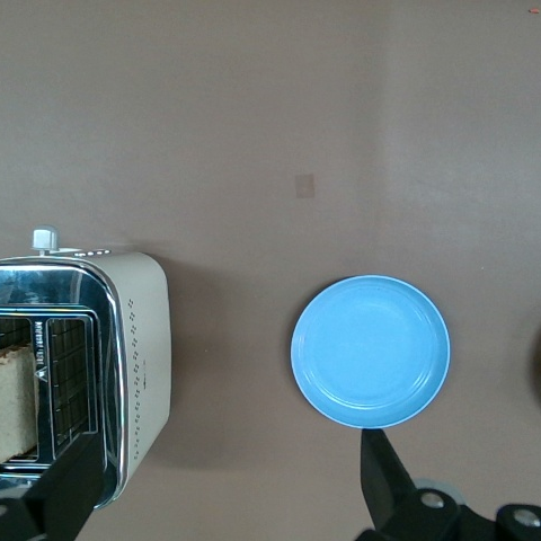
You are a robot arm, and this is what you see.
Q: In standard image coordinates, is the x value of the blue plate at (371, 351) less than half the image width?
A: no
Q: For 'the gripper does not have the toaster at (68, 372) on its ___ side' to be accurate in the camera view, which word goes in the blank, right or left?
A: right
